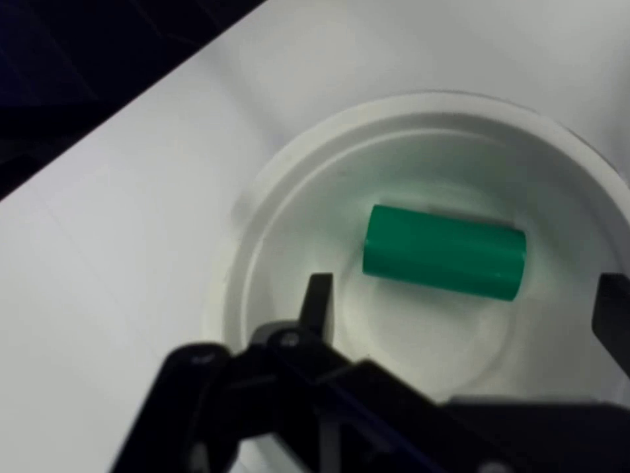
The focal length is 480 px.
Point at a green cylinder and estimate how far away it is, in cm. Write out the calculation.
Location: (439, 252)
Endpoints: (365, 238), (523, 266)
Apparent span = √((523 - 365)² + (266 - 238)²) = 160 px
True span ≈ 6.3 cm
Distance from the camera = focal length · true span / apparent span = 480 · 6.3 / 160 = 18.9 cm
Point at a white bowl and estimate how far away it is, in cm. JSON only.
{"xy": [439, 153], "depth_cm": 17.9}
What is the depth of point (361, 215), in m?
0.21
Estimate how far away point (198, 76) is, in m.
0.23
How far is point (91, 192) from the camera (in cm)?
22.6
